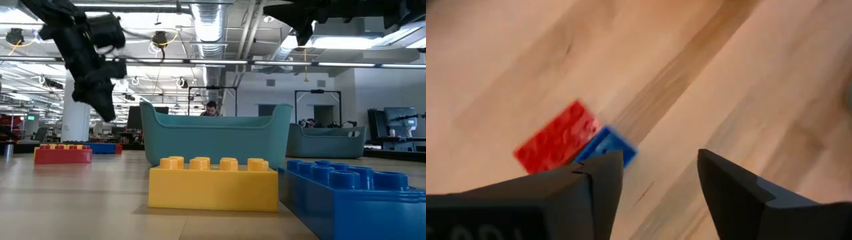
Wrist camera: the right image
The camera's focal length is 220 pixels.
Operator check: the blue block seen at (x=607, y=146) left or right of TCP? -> left
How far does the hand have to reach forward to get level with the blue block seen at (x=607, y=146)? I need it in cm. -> 4.3 centimetres
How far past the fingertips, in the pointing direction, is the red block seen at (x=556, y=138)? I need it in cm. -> 4.3 centimetres
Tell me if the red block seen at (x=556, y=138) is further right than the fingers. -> no
